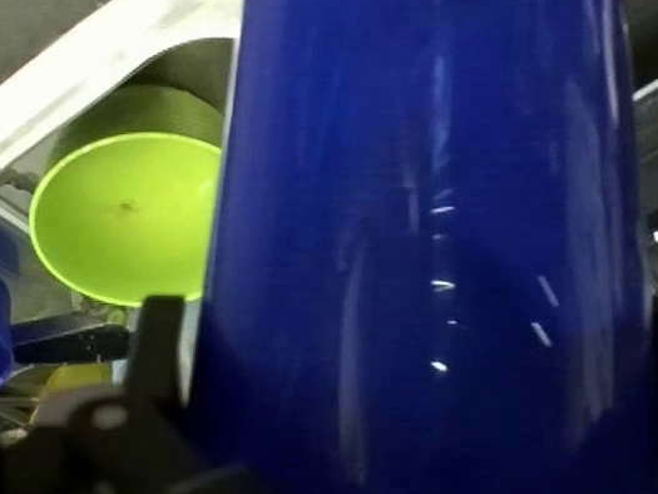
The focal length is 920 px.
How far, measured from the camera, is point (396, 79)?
14.0 centimetres

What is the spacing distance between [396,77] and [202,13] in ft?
0.930

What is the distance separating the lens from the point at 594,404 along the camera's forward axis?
130 millimetres

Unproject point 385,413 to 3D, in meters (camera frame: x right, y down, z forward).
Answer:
(0.007, 0.022, 0.125)

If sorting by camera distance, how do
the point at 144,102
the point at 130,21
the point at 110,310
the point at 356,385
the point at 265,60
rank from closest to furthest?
the point at 356,385 → the point at 265,60 → the point at 130,21 → the point at 144,102 → the point at 110,310

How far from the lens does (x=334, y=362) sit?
0.421 feet

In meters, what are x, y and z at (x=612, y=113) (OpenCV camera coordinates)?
(0.044, -0.021, 0.149)

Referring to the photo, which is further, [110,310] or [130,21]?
[110,310]

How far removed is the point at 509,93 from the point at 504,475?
0.183ft

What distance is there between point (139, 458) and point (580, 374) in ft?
0.203

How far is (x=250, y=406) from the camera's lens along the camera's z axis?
131 mm

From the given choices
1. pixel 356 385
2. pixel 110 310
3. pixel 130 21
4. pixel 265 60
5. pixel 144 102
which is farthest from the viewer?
pixel 110 310

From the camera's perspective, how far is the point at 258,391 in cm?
13.1

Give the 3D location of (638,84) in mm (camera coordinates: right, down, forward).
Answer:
(137, -73, 425)

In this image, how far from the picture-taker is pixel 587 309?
0.440 ft

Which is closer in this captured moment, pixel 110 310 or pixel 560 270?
pixel 560 270

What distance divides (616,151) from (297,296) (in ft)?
0.182

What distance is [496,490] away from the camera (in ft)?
0.403

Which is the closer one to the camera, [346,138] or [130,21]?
[346,138]

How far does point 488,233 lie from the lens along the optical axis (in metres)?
0.133

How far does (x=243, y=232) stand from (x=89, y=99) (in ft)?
0.988

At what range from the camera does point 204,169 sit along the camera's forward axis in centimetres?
55.2

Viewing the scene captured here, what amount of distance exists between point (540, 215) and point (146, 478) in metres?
0.068
